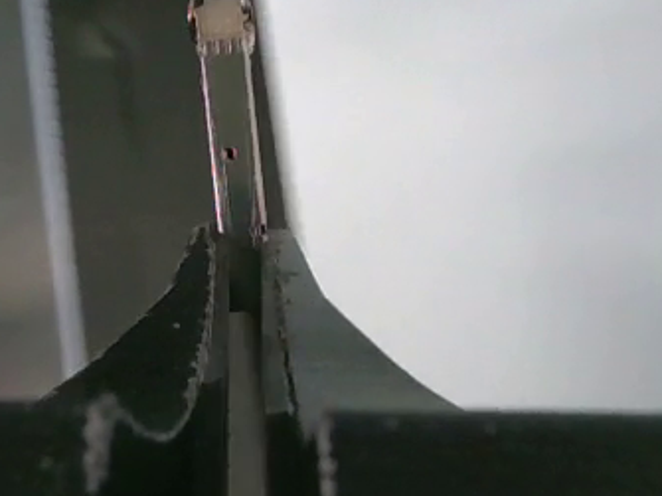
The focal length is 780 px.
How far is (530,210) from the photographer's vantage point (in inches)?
13.35

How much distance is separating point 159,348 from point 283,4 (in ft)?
1.099

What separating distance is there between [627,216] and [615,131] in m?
0.035

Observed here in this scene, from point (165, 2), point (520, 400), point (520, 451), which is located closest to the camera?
point (520, 451)

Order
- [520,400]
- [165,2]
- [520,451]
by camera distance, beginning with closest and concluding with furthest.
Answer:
1. [520,451]
2. [520,400]
3. [165,2]

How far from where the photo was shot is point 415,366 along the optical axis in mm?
357

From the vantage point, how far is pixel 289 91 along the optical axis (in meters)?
0.395

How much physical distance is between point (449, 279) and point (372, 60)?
0.113 metres

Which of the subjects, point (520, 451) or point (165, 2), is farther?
point (165, 2)

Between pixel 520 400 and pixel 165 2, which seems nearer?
pixel 520 400

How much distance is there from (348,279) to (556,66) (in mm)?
133

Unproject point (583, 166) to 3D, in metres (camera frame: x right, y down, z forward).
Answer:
(0.104, -0.034, 0.331)

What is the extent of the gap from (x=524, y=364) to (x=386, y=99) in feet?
0.447

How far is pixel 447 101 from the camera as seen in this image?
0.358 metres

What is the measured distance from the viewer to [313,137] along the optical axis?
0.387 m

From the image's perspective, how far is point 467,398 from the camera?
34.5 cm

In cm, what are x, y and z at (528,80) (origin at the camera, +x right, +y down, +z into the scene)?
(8.5, -7.3, 34.3)

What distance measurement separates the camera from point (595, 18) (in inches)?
13.08

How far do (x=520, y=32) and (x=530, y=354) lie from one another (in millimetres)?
140

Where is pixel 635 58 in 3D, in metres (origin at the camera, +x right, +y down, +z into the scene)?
(0.124, -0.078, 0.325)

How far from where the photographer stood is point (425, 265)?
1.175ft

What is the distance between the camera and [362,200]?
37.4 cm
